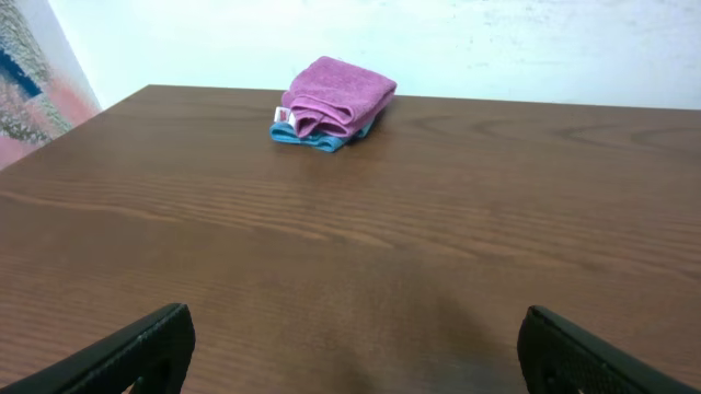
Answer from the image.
What distance is the blue cloth @ (326, 142) from the robot's fingertips in centimeters?
38.3 centimetres
